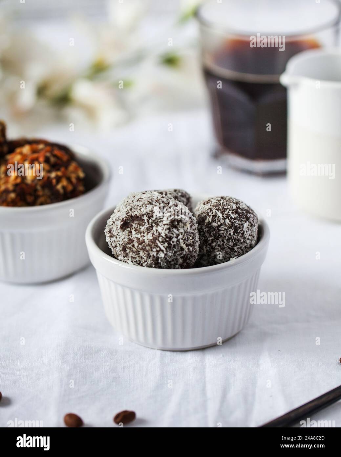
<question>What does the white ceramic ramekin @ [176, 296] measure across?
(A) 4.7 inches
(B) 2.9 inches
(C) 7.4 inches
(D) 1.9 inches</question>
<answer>B</answer>
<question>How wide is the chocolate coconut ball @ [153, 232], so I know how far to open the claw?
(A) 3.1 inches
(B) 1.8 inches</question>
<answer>B</answer>
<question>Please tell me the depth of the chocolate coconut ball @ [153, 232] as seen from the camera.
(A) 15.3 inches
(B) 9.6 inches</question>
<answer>A</answer>
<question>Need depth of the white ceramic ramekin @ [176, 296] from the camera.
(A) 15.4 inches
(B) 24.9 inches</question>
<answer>A</answer>
